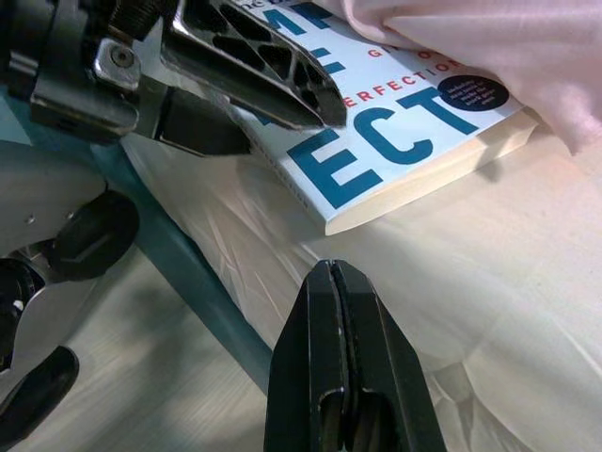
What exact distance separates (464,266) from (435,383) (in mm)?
67

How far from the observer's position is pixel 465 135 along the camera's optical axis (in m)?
0.17

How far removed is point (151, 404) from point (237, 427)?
12.8cm

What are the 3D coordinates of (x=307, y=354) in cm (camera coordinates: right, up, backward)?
(0.1, -2.5, -7.0)

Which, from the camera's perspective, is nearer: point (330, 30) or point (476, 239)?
point (476, 239)

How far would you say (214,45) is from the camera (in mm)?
108

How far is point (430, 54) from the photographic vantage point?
21.2 cm

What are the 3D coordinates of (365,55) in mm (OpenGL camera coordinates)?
(38, 94, -216)

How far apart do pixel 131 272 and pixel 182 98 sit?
1.792 ft

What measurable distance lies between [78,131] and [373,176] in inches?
4.38

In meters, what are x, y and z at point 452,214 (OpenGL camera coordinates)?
(0.069, 0.003, -0.168)

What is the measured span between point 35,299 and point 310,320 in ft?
1.33

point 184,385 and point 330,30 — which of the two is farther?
point 184,385

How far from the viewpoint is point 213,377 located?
0.58 meters

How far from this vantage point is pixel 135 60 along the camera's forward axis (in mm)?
115

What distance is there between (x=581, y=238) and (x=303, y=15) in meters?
0.20

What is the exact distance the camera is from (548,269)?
15.5 centimetres

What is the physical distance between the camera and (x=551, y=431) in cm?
15.2

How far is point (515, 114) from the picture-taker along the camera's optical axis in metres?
0.18

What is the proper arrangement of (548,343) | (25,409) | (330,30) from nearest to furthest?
(548,343) → (330,30) → (25,409)

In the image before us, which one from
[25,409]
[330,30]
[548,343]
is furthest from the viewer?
[25,409]

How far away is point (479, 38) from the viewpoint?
170 mm
